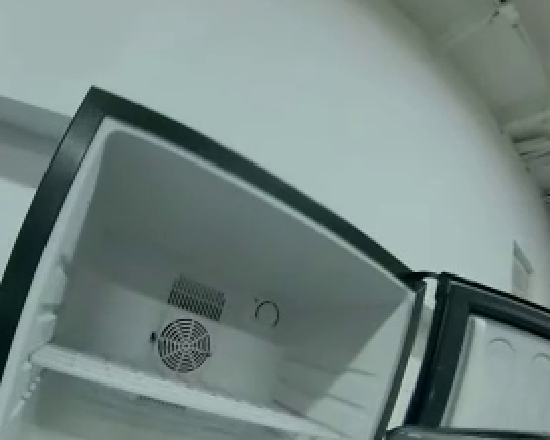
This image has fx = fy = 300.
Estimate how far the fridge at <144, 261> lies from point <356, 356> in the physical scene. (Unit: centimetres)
I'd say 31.3cm.

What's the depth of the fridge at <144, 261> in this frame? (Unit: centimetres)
Approximately 39.8cm.

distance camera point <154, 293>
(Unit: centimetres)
Roughly 39.3cm.

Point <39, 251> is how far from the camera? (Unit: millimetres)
168mm or so.

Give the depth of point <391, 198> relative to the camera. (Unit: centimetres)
Roughly 115.8cm.

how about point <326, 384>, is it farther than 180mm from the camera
yes

